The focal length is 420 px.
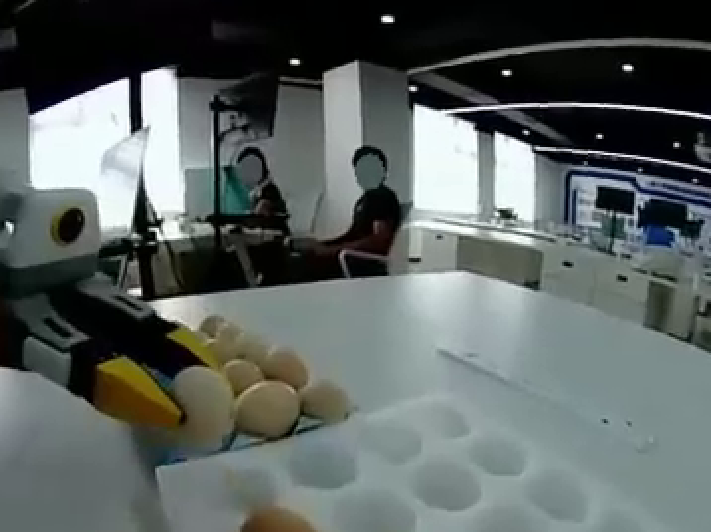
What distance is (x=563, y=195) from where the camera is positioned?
7.287m

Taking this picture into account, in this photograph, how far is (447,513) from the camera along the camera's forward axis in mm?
191

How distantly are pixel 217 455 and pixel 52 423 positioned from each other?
19.7 centimetres

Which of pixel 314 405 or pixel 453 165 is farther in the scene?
pixel 453 165

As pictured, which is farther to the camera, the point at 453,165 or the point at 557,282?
the point at 453,165

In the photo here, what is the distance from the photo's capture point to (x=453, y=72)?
500.4 cm

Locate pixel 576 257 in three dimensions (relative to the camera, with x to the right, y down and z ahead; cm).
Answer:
(148.6, -13.2, 253.9)

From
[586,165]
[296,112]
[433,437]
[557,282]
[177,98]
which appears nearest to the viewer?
[433,437]

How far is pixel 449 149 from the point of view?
6.207 meters

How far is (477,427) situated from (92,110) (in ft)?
16.199

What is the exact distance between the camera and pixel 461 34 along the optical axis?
3817 mm

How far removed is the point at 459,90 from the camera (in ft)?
18.228

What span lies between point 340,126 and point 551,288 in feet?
9.981

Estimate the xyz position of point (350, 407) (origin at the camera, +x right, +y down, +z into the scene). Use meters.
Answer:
(-0.002, 0.106, 0.303)

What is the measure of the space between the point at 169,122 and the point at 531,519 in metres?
4.990

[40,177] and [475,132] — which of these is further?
[475,132]

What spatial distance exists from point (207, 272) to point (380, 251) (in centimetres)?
101.7

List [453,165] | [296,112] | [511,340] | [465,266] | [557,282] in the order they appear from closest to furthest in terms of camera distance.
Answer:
1. [511,340]
2. [557,282]
3. [465,266]
4. [296,112]
5. [453,165]

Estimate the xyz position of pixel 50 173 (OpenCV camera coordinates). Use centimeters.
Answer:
(-316.0, -119.4, 361.2)

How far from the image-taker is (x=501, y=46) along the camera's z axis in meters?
3.905

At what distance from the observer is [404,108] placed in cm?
484.6

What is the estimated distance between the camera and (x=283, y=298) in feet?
2.531

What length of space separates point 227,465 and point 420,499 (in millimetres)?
112
